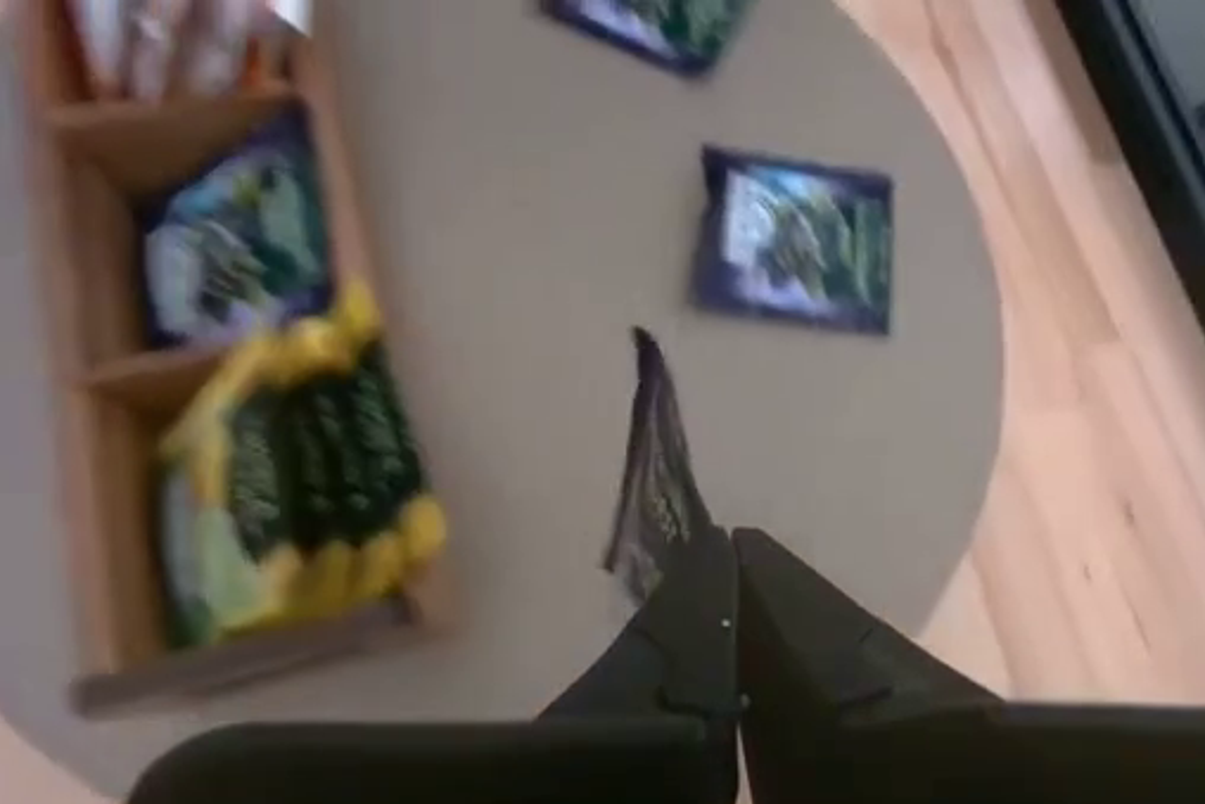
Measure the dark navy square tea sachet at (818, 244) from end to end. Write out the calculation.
Actual size: about 7.3 cm
Endpoints: (699, 227), (889, 255)
Size in the image = sqrt((889 - 699)^2 + (255 - 227)^2) = 192 px
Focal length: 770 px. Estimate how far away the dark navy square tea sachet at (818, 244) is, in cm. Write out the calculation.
Depth = focal length * actual size / size in the image = 770 * 7.3 / 192 = 29.3 cm
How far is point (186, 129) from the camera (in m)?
0.222
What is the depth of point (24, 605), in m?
0.216
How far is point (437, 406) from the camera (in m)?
0.251
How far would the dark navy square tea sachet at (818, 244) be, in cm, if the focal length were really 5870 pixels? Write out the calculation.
Depth = focal length * actual size / size in the image = 5870 * 7.3 / 192 = 223.2 cm
